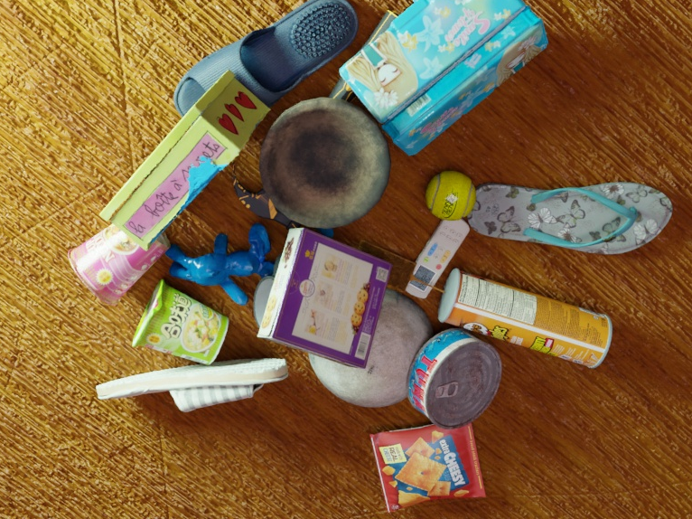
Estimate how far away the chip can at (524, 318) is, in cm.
111.6
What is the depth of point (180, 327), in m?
1.086
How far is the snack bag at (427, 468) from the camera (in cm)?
119.4
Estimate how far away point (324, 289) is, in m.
1.034
